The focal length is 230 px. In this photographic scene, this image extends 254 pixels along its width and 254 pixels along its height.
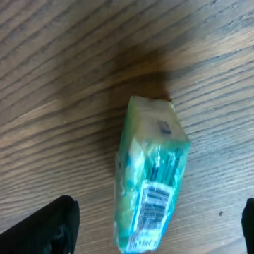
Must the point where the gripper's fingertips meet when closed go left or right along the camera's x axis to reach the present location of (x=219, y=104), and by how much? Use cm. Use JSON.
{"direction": "right", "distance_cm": 4.5}

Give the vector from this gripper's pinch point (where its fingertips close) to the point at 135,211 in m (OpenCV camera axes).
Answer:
(-0.008, 0.006, 0.013)

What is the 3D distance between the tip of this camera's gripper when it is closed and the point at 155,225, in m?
0.023

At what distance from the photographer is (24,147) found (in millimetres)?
170

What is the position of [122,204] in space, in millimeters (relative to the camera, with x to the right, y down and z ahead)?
(-2, 38, 113)

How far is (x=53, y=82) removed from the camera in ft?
0.476

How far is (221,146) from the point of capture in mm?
148

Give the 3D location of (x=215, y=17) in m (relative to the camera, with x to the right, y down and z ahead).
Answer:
(0.046, -0.057, 0.115)

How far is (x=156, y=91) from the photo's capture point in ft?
0.452

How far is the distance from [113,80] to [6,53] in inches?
2.46

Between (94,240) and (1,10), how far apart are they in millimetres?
182

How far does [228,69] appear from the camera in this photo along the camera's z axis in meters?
0.125

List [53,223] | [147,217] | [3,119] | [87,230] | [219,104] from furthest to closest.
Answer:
[87,230] → [3,119] → [219,104] → [147,217] → [53,223]

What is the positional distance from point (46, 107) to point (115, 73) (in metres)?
0.050

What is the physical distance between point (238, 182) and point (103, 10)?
0.470 ft

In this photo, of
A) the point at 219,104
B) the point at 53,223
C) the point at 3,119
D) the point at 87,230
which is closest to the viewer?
the point at 53,223

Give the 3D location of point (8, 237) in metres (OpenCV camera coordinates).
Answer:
(-0.031, 0.030, 0.066)

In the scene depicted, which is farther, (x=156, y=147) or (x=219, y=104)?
(x=219, y=104)

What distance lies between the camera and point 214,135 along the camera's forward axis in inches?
5.71

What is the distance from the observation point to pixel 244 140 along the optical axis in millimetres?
143

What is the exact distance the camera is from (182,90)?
135mm

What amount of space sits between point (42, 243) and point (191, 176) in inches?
4.41

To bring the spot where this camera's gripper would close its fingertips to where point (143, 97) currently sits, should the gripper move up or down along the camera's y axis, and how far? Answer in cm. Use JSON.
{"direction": "up", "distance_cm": 5.2}

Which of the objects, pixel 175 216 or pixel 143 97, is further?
pixel 175 216

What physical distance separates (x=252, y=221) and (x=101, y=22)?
0.119m

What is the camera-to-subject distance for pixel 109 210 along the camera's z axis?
188mm

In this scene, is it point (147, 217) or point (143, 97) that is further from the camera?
point (143, 97)
